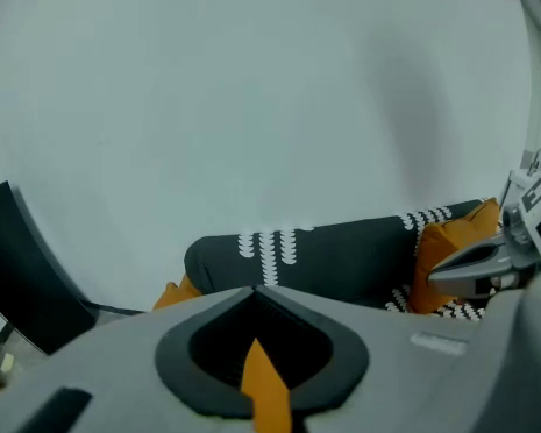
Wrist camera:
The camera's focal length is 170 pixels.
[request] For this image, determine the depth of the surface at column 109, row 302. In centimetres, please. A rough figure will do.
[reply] 69
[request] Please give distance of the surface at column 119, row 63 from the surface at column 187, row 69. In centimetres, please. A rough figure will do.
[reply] 20
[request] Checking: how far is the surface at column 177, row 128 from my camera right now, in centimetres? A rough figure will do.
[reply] 38
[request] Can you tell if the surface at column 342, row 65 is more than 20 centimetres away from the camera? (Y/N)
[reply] Y
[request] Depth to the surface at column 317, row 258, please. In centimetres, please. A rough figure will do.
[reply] 54
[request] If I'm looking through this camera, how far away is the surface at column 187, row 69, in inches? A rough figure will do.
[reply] 12
